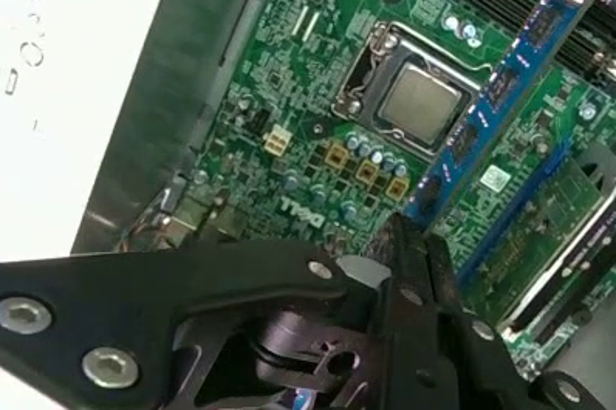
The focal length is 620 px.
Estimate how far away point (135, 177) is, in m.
0.243
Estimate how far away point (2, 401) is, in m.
0.070
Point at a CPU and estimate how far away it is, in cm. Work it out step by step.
Pixel: (421, 93)
Edge pixels: (405, 132), (435, 78)
Size in pixels = sqrt((435 - 405)**2 + (132 - 78)**2) = 62 px
Real size ~ 3.0 cm
Depth = focal length * real size / size in pixels = 620 * 3.0 / 62 = 30.0 cm
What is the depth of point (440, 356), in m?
0.106
